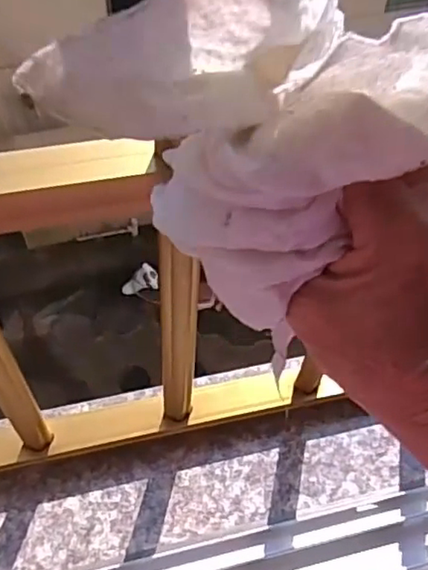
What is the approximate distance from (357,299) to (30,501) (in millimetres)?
401

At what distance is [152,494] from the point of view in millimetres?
516

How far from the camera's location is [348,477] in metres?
0.530

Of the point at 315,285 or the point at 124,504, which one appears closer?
the point at 315,285

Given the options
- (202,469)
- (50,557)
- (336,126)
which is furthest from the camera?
(202,469)

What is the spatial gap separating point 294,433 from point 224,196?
1.300 ft

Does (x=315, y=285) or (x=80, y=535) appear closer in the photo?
(x=315, y=285)

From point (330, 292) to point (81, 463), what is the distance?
0.385 meters

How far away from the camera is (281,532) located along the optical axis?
491 mm

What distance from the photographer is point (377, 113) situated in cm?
18.4

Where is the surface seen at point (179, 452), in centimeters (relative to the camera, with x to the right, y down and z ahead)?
(-3.2, 15.5, 54.1)

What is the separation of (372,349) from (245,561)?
1.052 ft

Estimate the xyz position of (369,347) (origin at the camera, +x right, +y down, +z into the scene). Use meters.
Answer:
(0.059, 0.024, 0.225)

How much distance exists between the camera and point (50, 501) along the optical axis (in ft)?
1.666

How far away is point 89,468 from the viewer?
20.94 inches

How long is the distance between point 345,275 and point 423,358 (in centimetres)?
4.4

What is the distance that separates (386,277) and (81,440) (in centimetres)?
37.7

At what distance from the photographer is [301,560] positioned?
0.470m

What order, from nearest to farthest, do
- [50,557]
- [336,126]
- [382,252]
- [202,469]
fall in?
[336,126] → [382,252] → [50,557] → [202,469]

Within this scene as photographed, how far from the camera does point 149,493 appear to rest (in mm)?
517

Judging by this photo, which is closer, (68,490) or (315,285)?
(315,285)

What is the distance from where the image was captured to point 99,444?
20.49 inches

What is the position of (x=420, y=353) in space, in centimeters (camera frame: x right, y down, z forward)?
(7.8, 2.6, 22.5)
